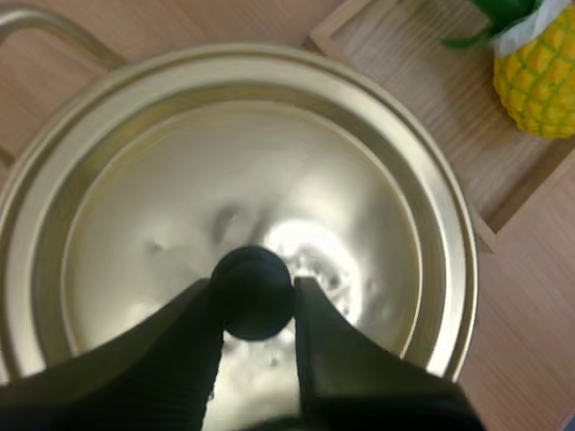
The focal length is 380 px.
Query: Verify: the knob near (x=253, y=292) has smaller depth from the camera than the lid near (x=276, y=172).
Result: Yes
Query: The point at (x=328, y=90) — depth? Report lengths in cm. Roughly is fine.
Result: It's roughly 14 cm from the lens.
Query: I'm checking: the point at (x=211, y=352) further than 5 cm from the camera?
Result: Yes
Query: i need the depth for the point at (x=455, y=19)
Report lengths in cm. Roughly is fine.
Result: The depth is 22 cm.
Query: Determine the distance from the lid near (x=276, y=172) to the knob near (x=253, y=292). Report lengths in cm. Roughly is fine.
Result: My estimate is 5 cm.
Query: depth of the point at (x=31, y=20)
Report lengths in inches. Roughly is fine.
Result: That's 4 in.
